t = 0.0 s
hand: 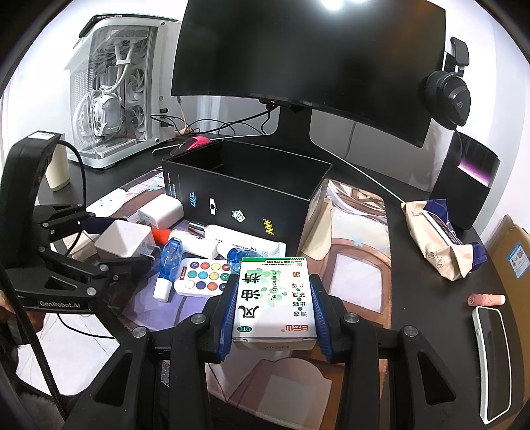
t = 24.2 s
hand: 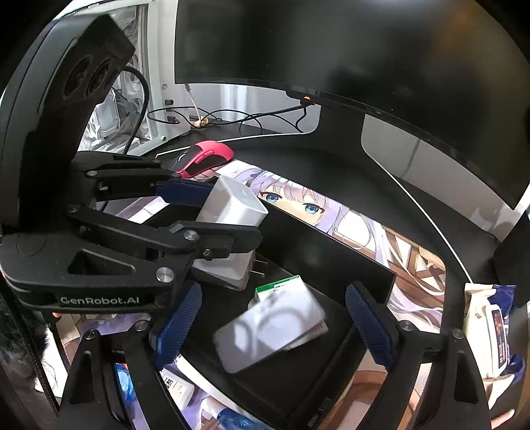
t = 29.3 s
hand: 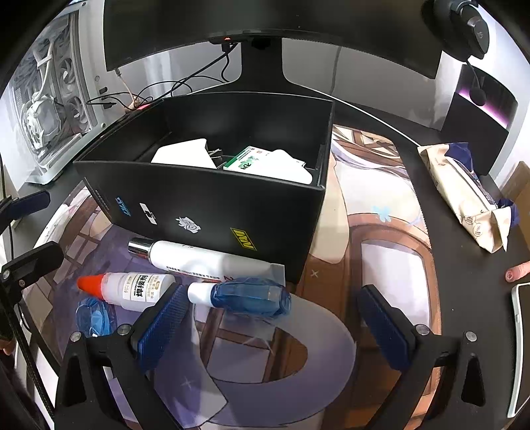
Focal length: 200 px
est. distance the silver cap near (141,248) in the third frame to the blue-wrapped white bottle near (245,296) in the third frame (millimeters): 83
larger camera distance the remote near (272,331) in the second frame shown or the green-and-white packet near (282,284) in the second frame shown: green-and-white packet
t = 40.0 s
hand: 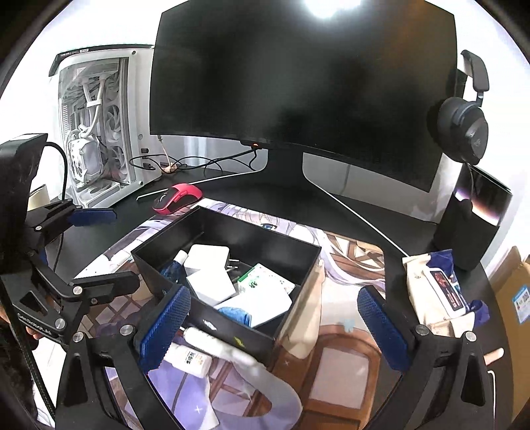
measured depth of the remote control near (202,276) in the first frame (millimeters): 164
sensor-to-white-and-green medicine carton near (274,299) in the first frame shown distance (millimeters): 100
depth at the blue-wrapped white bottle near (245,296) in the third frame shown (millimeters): 87
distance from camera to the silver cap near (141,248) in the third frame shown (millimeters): 115
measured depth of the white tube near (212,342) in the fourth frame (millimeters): 166
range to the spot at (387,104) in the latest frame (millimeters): 216
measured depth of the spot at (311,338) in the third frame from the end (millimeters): 137
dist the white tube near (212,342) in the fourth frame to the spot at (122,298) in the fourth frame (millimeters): 148
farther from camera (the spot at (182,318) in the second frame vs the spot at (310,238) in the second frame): spot at (310,238) in the second frame
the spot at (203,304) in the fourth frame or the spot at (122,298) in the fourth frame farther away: spot at (122,298) in the fourth frame
